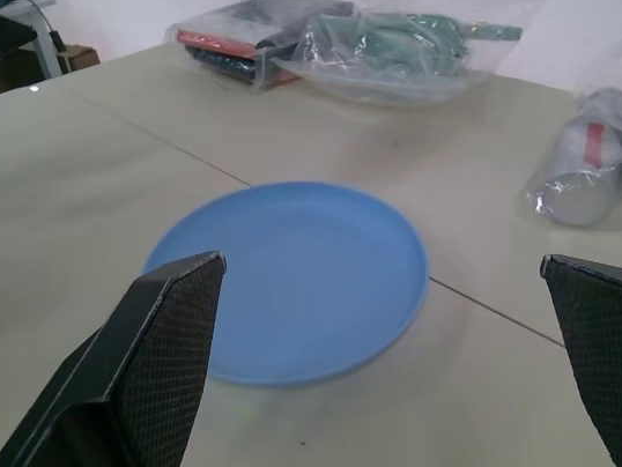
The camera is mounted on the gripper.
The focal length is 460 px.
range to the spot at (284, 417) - 24.3 centimetres.
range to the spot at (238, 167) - 47.9 centimetres.
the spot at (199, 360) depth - 8.4 centimetres.
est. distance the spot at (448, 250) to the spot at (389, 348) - 10.9 centimetres.
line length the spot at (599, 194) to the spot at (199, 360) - 38.8 centimetres.
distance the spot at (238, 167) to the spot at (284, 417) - 29.6 centimetres.
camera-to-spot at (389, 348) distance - 27.6 centimetres.
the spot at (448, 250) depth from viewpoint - 35.0 centimetres.
